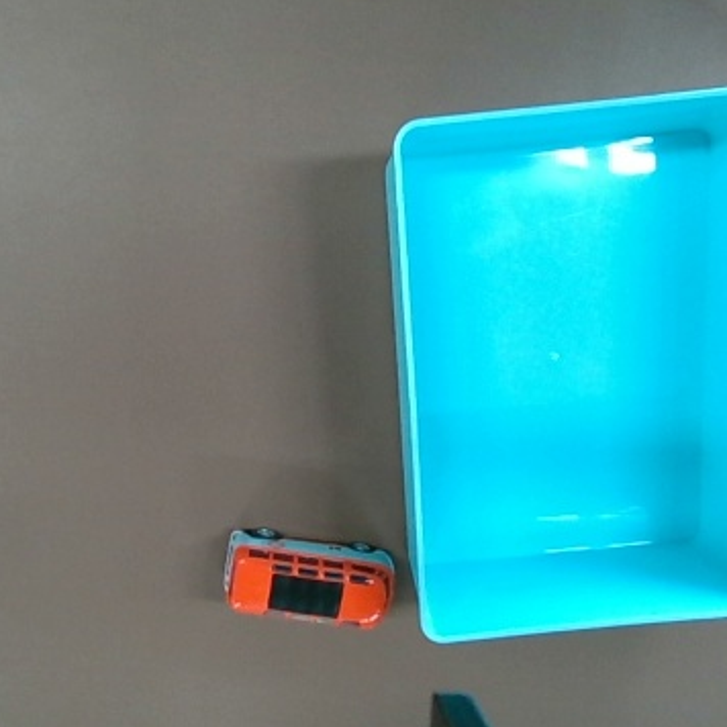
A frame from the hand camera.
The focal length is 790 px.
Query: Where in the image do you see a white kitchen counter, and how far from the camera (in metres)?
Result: I can't see the white kitchen counter here.
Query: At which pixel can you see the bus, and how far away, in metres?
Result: (309, 583), 0.550 metres
